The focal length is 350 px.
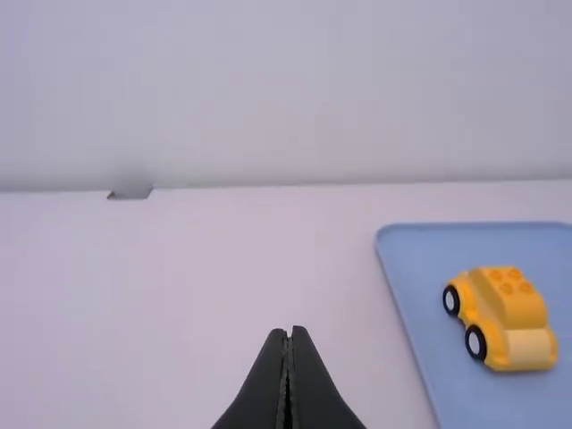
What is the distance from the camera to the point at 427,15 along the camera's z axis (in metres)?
0.464

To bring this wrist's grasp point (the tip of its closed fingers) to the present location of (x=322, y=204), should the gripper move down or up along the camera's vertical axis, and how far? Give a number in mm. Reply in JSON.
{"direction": "up", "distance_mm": 56}

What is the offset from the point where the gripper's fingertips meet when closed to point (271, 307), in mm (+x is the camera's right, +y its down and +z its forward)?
(-17, 54, 259)

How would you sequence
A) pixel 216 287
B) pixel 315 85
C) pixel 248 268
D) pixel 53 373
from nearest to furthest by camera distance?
pixel 53 373 → pixel 216 287 → pixel 248 268 → pixel 315 85

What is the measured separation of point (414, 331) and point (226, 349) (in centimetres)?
17.3

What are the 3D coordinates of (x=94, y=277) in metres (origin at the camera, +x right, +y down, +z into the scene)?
(-0.218, 0.066, 0.393)

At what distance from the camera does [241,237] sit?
1.496 ft

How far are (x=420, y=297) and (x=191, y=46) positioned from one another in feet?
1.432

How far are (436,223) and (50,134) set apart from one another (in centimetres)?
59.1

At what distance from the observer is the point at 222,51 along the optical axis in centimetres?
48.7

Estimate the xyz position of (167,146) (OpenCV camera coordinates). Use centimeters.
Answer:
(-19.1, -11.6, 55.9)

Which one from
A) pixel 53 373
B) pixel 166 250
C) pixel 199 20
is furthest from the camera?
pixel 199 20

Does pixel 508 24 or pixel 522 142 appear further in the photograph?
pixel 522 142

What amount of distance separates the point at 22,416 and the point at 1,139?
1.538 feet

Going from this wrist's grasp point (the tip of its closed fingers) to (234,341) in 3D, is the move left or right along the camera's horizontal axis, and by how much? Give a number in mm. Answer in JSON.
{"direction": "left", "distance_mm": 49}

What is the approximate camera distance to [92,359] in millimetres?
305

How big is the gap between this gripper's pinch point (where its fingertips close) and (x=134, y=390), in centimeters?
24.6

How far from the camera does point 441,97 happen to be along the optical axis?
52.4 cm

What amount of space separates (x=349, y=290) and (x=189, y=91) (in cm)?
36.6

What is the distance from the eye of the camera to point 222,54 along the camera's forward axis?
0.490 meters

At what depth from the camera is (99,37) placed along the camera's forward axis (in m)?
0.476

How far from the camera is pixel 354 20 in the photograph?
46.7cm

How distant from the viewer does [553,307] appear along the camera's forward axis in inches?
13.53

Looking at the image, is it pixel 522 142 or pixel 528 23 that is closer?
pixel 528 23

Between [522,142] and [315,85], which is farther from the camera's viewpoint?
[522,142]

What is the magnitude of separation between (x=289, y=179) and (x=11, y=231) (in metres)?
0.407

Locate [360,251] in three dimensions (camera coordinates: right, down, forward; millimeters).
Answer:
(89, 40, 427)
